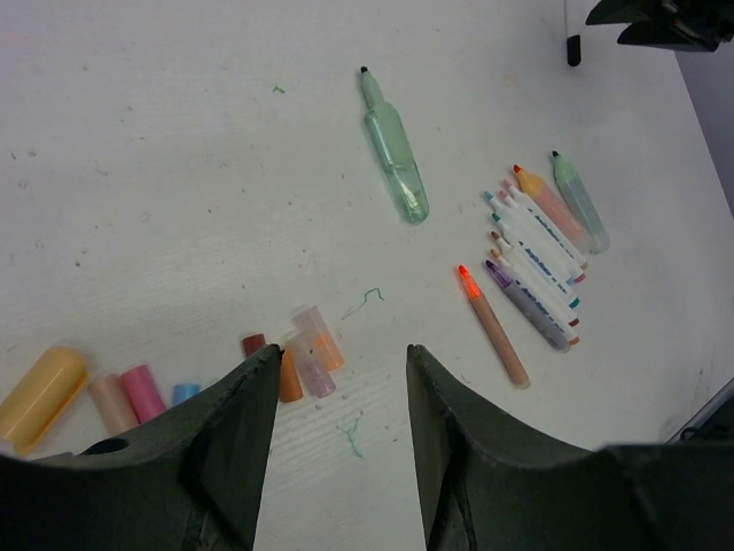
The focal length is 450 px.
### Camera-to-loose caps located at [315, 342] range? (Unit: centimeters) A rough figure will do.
Somewhere near 26 cm.

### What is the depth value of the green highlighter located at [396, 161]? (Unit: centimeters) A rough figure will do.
The camera is 31 cm from the green highlighter located at [396, 161].

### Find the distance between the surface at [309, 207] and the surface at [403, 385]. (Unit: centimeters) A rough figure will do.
My estimate is 13 cm.

